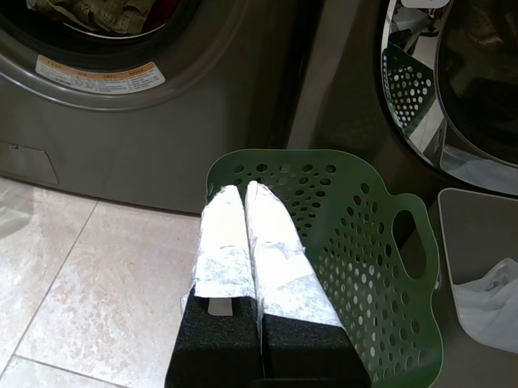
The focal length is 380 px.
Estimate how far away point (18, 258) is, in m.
0.859
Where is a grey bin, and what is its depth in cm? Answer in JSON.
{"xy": [490, 229], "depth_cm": 64.8}
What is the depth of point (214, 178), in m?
0.620
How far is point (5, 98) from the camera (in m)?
0.743
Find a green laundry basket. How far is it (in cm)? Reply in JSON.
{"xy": [329, 186], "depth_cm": 69.1}
